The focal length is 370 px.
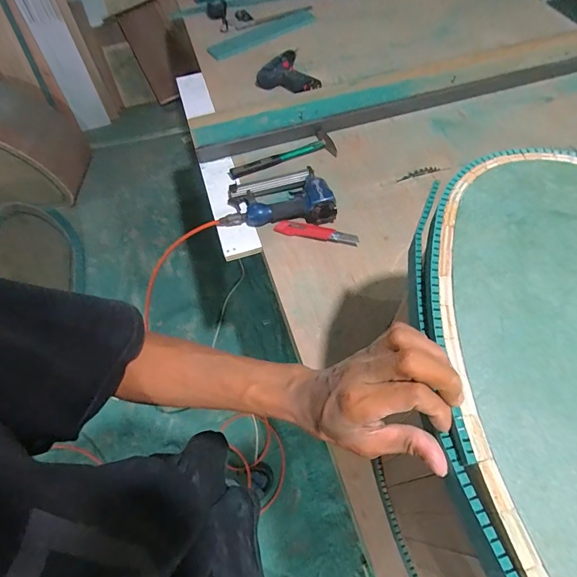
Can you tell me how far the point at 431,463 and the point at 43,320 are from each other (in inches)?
12.33

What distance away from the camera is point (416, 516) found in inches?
16.45

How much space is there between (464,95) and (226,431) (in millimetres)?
1345

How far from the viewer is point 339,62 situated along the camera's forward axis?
44.82 inches

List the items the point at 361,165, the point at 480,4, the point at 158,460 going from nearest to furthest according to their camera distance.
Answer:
the point at 158,460
the point at 361,165
the point at 480,4

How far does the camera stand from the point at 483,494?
24.5 cm

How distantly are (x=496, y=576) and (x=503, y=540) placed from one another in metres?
0.024

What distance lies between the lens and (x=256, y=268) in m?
1.738

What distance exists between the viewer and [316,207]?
0.780 meters

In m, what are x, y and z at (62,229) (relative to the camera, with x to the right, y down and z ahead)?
(-1.050, -0.274, 1.730)

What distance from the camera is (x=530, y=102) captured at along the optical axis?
97.5 cm

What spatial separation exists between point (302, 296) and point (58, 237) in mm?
1435

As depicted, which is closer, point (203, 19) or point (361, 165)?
point (361, 165)

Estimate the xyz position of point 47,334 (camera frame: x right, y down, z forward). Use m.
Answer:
(-0.193, 0.037, 0.297)

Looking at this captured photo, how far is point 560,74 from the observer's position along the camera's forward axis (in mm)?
1031

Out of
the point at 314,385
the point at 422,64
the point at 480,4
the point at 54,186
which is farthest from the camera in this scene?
the point at 54,186

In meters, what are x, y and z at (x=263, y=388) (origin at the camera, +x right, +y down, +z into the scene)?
(-0.023, 0.093, 0.345)

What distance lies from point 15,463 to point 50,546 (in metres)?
0.048

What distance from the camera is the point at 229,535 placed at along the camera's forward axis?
44.3 cm

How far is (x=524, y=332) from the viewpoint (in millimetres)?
295

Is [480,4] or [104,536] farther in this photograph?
[480,4]

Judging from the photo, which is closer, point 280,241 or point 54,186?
point 280,241

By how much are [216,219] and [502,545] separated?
0.737 metres
